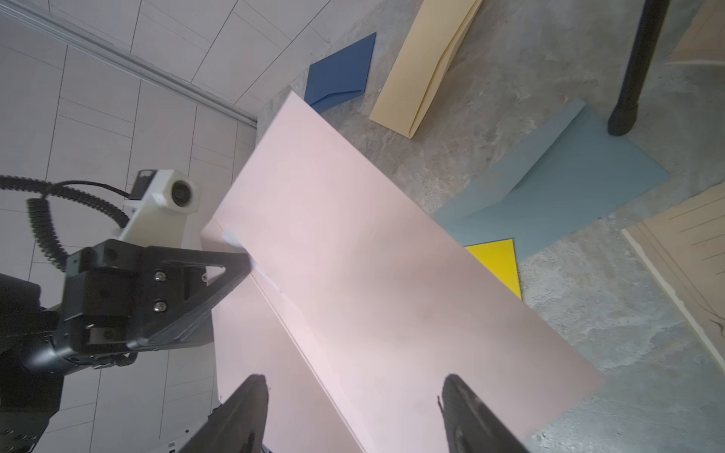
Of the point at <208, 406> and the point at <361, 50>, the one farther from the camera is the point at <208, 406>.
The picture puts the point at <517, 62> at a depth of 12.6 inches.
Depth comparison of the point at <422, 298> and the point at <329, 353>: the farther is the point at <329, 353>.
